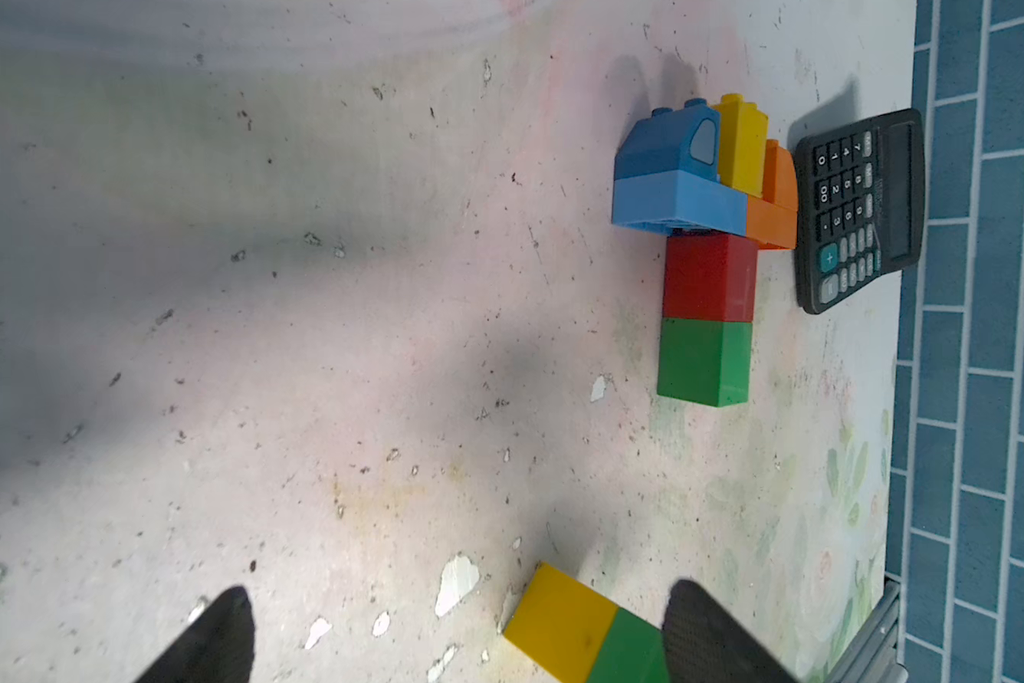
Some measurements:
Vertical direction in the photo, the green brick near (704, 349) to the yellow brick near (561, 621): down.
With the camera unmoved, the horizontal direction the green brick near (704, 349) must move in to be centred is left.
